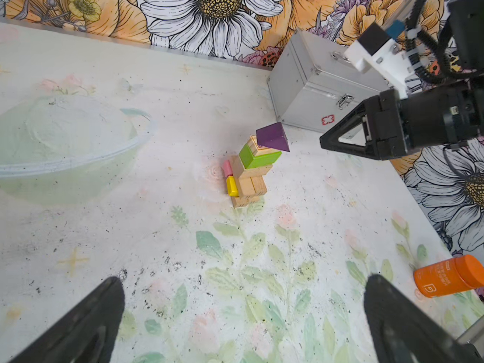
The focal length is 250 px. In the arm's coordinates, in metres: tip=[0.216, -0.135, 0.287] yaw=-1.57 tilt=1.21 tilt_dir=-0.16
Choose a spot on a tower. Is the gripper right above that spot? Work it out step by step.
Tower: at (251, 172)
Going straight down, the gripper lands at: (147, 351)
Error right in the picture: about 0.104 m
Error up in the picture: about 0.222 m
Picture right, in the arm's axes = (cos(yaw), sin(yaw)) = (cos(-1.57), sin(-1.57)) = (0.001, -1.000)
Picture up, in the arm's axes = (-sin(yaw), cos(yaw)) = (1.000, 0.001)
Move = error right * picture right + error up * picture up = 0.104 * (0.001, -1.000) + 0.222 * (1.000, 0.001) = (0.222, -0.104) m
Goal = tip + move = (0.216, -0.135) + (0.222, -0.104) = (0.438, -0.239) m
Length of the move = sqrt(0.222^2 + (-0.104)^2) = 0.245 m
Lined up (within 0.02 m)? 0.245 >= 0.02, so no
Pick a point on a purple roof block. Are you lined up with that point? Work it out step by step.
Purple roof block: at (271, 136)
Going straight down, the gripper lands at: (147, 351)
Error right in the picture: about 0.106 m
Error up in the picture: about 0.238 m
Picture right, in the arm's axes = (cos(yaw), sin(yaw)) = (cos(-1.57), sin(-1.57)) = (0.001, -1.000)
Picture up, in the arm's axes = (-sin(yaw), cos(yaw)) = (1.000, 0.001)
Move = error right * picture right + error up * picture up = 0.106 * (0.001, -1.000) + 0.238 * (1.000, 0.001) = (0.238, -0.106) m
Goal = tip + move = (0.216, -0.135) + (0.238, -0.106) = (0.454, -0.241) m
Length of the move = sqrt(0.238^2 + (-0.106)^2) = 0.261 m
Lined up (within 0.02 m)? 0.261 >= 0.02, so no
